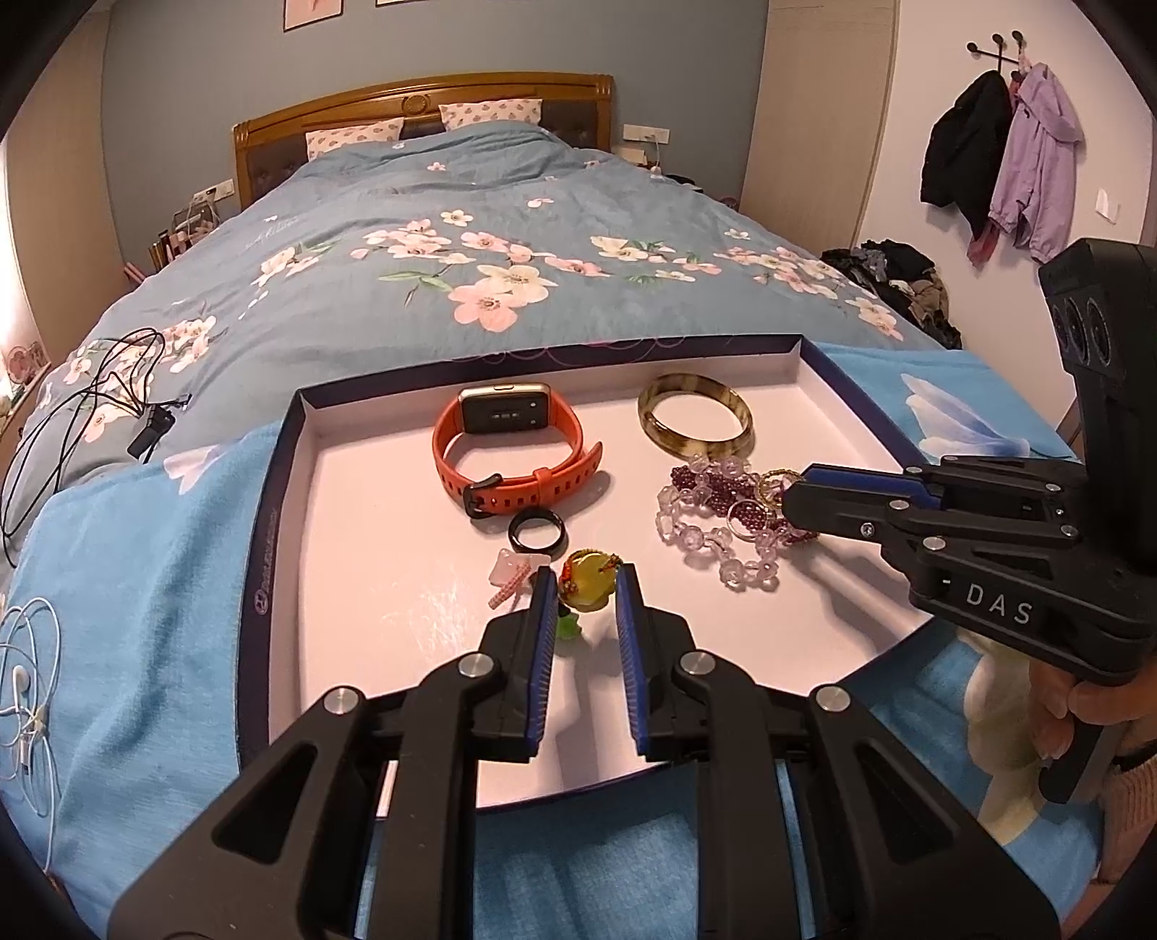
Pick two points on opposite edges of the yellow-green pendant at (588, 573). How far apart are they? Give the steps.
Actual size ≈ 1.9 cm
Endpoints: (579, 613), (595, 549)
Size in pixels = sqrt((595 - 579)^2 + (613 - 549)^2) = 66 px
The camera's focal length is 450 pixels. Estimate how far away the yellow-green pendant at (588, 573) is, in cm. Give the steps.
Depth = focal length * actual size / size in pixels = 450 * 1.9 / 66 = 13.0 cm
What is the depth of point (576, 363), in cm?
22.6
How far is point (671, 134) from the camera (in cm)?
182.8
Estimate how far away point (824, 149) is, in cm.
145.8
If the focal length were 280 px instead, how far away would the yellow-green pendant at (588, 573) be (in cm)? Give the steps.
Depth = focal length * actual size / size in pixels = 280 * 1.9 / 66 = 8.1 cm
